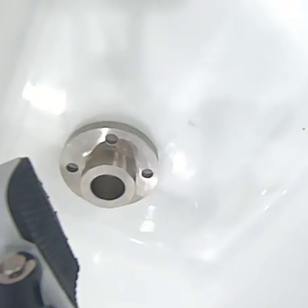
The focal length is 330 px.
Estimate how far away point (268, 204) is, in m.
0.23
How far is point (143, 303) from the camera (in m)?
0.29
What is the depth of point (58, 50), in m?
0.16
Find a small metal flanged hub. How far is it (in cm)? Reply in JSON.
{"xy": [108, 163], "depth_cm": 17.0}
